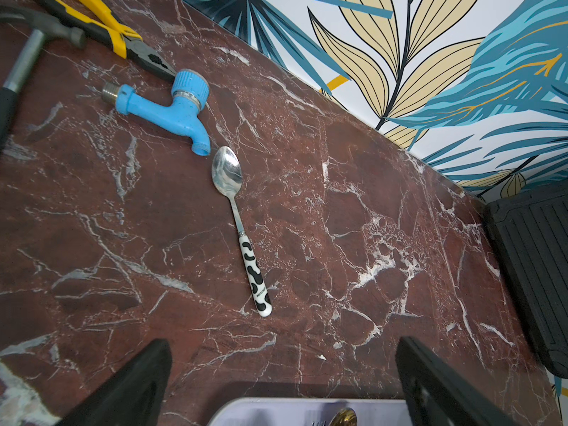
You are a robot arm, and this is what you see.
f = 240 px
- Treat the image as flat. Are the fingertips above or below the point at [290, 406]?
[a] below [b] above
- b
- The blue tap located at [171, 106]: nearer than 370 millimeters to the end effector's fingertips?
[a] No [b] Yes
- b
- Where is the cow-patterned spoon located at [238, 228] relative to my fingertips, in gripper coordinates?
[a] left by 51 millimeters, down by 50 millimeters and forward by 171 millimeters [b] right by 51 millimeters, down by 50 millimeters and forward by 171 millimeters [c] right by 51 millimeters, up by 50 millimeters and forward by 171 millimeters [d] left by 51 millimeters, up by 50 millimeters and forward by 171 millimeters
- a
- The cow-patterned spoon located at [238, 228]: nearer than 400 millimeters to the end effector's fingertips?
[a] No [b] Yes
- b
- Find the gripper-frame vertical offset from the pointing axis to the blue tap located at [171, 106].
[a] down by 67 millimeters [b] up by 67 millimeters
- b
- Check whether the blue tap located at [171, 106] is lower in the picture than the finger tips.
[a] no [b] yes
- a
